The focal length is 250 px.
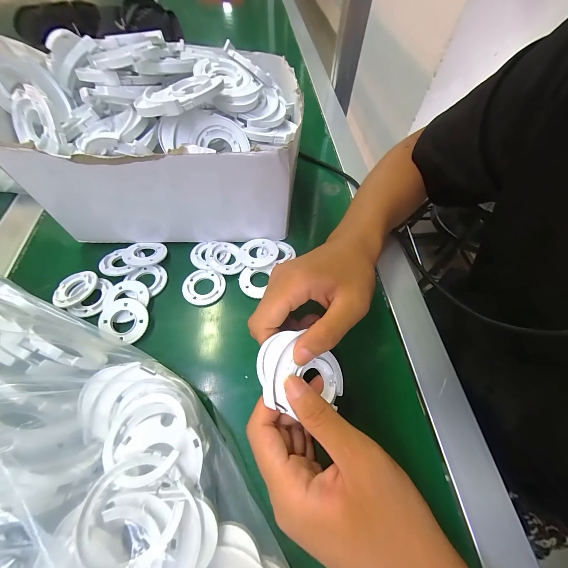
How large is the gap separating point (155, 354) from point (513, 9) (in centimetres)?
102.8

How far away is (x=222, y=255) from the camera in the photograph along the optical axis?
0.281 m

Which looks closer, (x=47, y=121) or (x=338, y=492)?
(x=338, y=492)

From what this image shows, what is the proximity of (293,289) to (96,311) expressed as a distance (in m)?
0.203

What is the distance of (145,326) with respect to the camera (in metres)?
0.231

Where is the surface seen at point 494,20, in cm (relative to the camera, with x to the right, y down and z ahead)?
(50.9, -63.7, 59.7)

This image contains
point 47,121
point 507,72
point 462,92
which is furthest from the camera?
point 462,92

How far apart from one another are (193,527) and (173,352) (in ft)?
0.415

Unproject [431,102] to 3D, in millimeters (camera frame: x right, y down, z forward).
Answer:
(458, -564, 768)

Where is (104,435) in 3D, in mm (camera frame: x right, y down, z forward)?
(-121, 102, 167)

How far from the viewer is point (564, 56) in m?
0.161

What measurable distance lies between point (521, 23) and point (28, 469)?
44.35 inches

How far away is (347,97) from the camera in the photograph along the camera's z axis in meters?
0.522

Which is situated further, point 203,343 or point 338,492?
point 203,343

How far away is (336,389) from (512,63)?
31.1cm

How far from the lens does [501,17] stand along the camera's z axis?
59.2 centimetres

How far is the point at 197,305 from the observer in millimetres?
251

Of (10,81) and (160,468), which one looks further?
(10,81)

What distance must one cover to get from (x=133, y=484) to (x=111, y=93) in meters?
0.269

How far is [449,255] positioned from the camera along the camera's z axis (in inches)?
10.27

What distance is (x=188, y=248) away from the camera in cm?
29.0

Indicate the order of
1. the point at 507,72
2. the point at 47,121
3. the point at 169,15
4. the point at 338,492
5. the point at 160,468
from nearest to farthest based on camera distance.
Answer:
the point at 338,492 < the point at 160,468 < the point at 47,121 < the point at 507,72 < the point at 169,15

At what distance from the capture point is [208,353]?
9.02 inches
